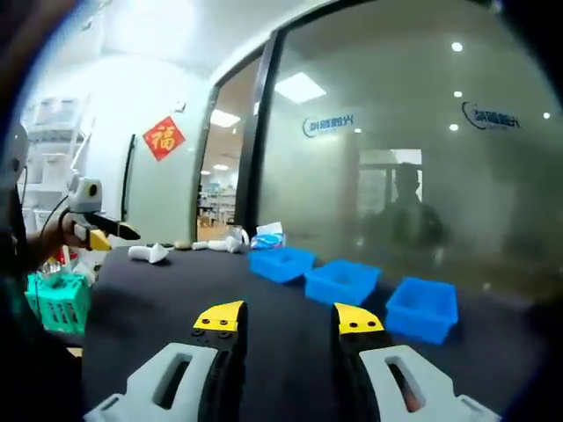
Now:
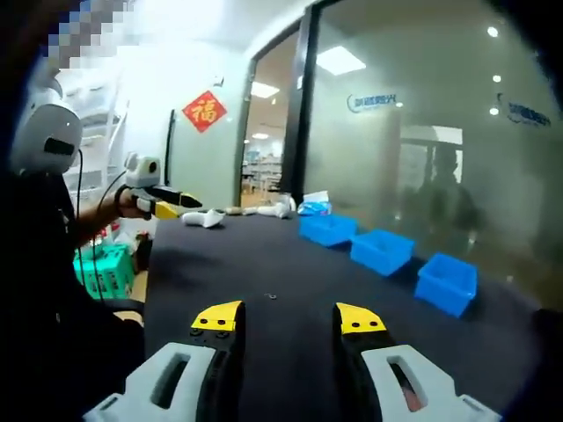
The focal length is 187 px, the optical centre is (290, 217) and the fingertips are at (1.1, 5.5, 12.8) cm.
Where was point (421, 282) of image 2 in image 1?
[391, 315]
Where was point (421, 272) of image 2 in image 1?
[390, 304]
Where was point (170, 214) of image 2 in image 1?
[103, 246]
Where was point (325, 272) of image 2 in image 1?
[276, 315]
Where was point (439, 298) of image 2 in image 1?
[415, 330]
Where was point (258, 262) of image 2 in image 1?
[201, 305]
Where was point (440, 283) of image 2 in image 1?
[413, 312]
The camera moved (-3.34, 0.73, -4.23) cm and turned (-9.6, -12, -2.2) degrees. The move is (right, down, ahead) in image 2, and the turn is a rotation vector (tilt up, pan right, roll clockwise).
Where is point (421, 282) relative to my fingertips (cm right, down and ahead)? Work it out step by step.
Match in image 1: (391, 315)
Lens distortion: too large to triangulate
Estimated depth: about 25.0 cm
Right of the camera: about 22.8 cm
Down from the camera: about 11.4 cm
From the fingertips = (right, down, depth) - fingertips = (22.8, 11.4, 25.0) - (1.1, 5.5, 12.8) = (21.7, 5.9, 12.2) cm
If I closed now, would that point be between the fingertips? no
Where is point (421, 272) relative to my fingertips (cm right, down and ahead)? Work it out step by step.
Match in image 1: (390, 304)
Lens distortion: too large to triangulate
Estimated depth: about 25.2 cm
Right of the camera: about 22.6 cm
Down from the camera: about 9.6 cm
From the fingertips = (right, down, depth) - fingertips = (22.6, 9.6, 25.2) - (1.1, 5.5, 12.8) = (21.5, 4.1, 12.4) cm
If I closed now, would that point be between the fingertips? no
